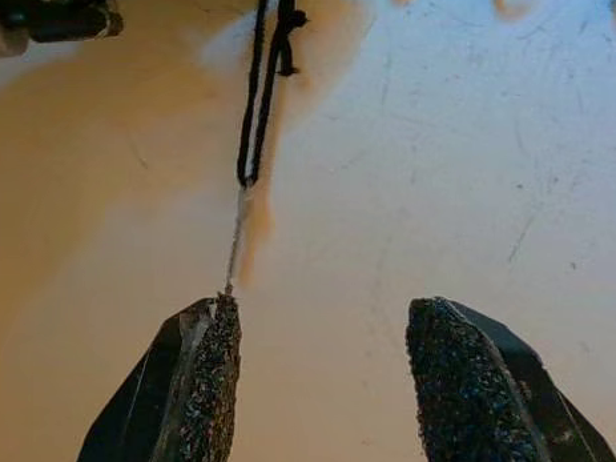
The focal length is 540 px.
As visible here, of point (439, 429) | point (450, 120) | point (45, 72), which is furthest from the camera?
point (45, 72)

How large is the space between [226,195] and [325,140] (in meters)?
0.056

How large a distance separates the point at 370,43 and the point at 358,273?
10.0 cm

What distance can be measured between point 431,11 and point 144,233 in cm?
17.4

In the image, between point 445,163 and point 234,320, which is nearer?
point 234,320

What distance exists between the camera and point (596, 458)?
0.070 metres

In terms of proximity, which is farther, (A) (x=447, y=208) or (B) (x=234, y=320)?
(A) (x=447, y=208)

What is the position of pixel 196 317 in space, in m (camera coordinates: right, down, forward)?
(-0.020, 0.015, 0.093)

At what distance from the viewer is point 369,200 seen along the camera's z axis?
241 mm

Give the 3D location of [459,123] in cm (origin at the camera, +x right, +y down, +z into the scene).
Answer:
(6.0, -4.3, 22.0)

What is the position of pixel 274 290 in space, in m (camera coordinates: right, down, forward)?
(-0.017, 0.030, 0.269)

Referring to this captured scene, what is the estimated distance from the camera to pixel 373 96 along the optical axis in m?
0.227

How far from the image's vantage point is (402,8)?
21.4cm

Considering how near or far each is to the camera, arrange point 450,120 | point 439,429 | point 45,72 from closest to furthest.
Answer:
point 439,429
point 450,120
point 45,72

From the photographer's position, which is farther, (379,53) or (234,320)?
(379,53)

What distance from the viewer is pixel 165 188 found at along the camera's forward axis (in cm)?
27.0

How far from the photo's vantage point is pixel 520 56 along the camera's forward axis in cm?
20.6

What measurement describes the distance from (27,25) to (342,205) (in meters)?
0.144

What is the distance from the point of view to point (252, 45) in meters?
0.237

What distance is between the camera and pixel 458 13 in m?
0.208

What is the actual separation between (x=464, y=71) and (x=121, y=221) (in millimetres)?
184

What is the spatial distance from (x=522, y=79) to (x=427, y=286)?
3.65 inches

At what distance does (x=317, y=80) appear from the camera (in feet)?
0.762
